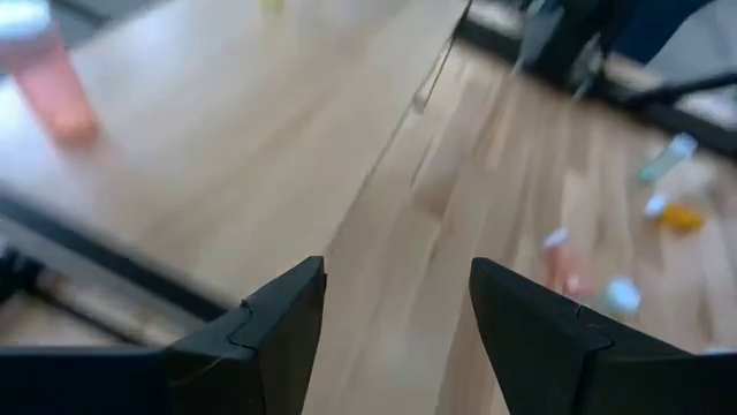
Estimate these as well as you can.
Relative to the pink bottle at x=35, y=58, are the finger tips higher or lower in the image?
Lower

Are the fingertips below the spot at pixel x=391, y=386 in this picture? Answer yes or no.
No

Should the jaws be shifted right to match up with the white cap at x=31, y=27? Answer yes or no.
No

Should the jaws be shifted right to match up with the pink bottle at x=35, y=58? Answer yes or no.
No

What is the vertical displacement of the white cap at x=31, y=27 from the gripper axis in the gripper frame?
Up by 73 millimeters

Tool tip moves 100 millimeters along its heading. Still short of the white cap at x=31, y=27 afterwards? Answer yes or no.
No

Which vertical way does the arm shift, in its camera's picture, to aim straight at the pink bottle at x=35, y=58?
Up

